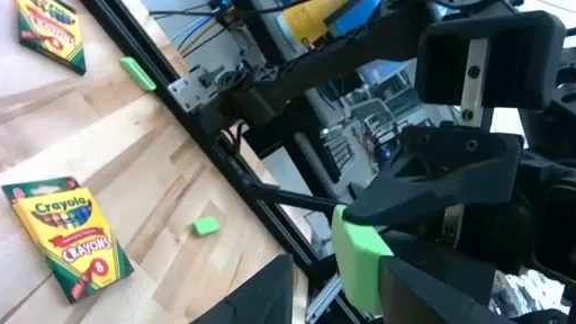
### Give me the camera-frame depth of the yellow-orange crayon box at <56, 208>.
32 cm

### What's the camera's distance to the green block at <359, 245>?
11 cm

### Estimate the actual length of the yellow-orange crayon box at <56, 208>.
11 cm

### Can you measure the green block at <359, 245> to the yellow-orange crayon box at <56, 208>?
32 cm

